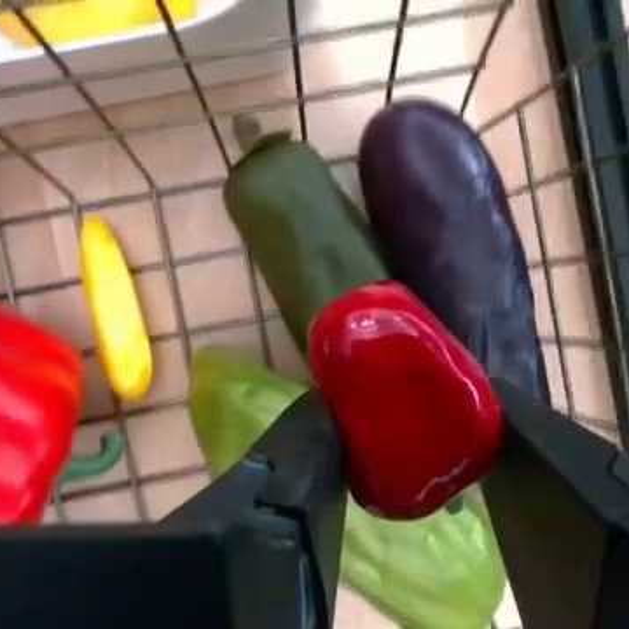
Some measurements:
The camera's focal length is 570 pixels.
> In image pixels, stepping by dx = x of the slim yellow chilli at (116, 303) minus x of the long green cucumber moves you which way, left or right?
left
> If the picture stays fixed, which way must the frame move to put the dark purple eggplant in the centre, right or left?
right
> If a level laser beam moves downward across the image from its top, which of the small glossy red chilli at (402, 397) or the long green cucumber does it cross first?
the long green cucumber
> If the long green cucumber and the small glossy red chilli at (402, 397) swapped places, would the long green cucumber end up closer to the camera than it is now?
yes
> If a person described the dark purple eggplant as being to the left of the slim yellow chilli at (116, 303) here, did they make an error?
yes
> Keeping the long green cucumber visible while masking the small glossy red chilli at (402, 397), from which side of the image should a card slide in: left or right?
right
